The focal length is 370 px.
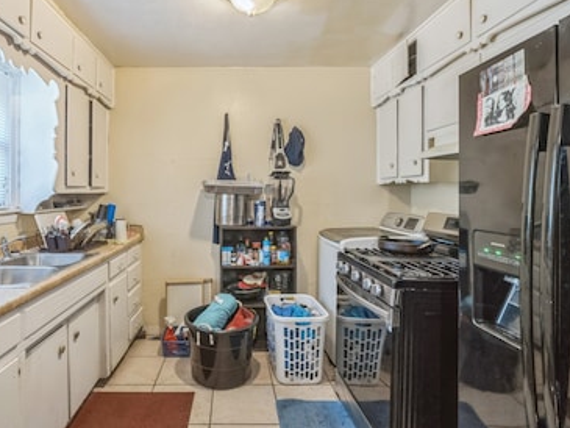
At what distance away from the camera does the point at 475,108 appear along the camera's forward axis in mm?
1326

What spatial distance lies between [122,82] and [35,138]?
3.64 feet

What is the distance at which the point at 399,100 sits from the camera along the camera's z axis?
292 cm

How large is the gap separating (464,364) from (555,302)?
0.56 m

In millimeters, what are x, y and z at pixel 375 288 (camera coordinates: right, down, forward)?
(386, 334, 1789)

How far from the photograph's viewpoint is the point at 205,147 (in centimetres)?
314

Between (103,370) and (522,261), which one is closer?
(522,261)

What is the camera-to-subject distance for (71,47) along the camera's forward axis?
213 cm

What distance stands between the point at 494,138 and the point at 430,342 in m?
0.87

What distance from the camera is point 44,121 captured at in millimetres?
2119

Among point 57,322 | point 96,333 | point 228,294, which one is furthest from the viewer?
point 228,294

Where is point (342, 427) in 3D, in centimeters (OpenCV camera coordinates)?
(27, 113, 208)

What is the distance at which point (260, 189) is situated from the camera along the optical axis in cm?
317

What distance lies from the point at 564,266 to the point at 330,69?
2.73 metres

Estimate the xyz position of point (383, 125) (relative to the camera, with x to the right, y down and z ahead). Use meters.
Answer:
(0.78, -0.76, 3.23)

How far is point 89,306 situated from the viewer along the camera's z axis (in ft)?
6.47

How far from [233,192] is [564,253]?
8.04ft

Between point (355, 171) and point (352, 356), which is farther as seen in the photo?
point (355, 171)

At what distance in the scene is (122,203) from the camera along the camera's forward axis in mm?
3056

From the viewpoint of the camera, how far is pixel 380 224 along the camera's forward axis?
11.2ft

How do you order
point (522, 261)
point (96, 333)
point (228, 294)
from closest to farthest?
point (522, 261)
point (96, 333)
point (228, 294)

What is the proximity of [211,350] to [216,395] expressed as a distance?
0.27m

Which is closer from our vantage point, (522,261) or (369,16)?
(522,261)
